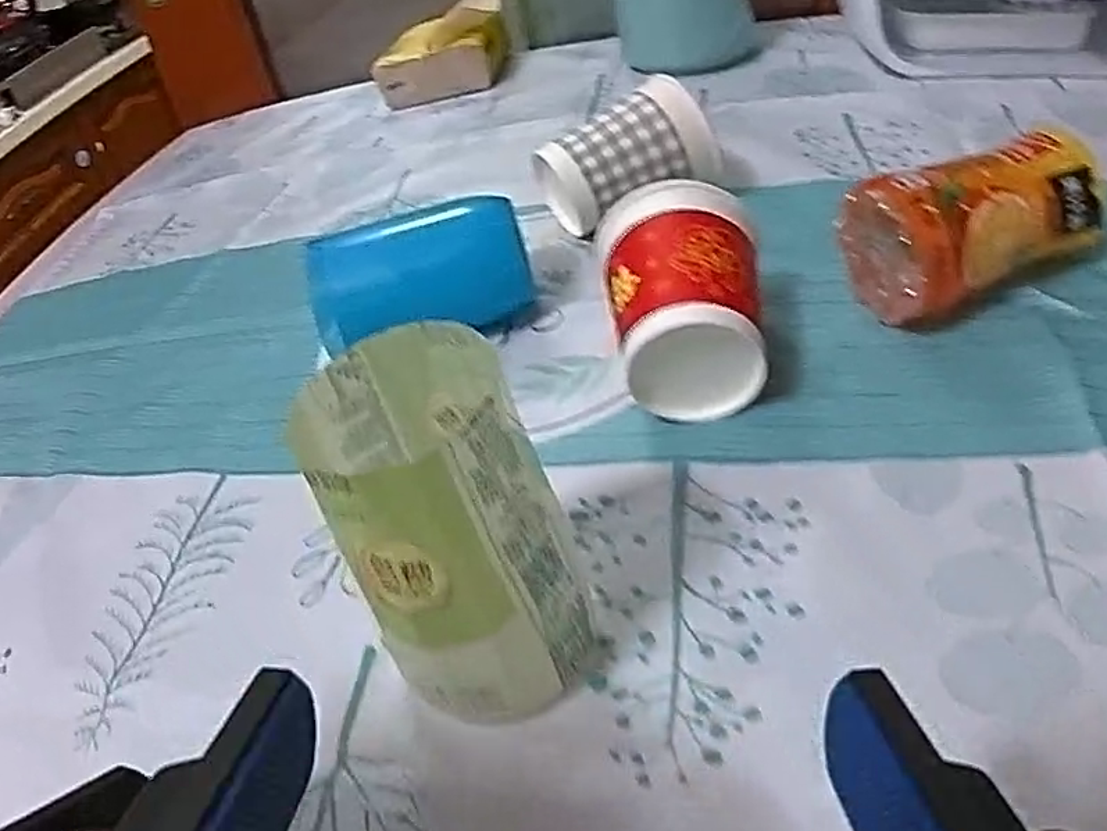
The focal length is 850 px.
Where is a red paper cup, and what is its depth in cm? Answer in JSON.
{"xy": [678, 252], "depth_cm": 31.3}
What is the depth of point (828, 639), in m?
0.247
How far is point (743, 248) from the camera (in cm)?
32.5
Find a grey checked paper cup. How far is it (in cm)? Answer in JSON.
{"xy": [654, 134], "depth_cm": 42.2}
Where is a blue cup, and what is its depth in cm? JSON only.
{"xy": [454, 259], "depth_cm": 37.5}
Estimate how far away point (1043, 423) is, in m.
0.289
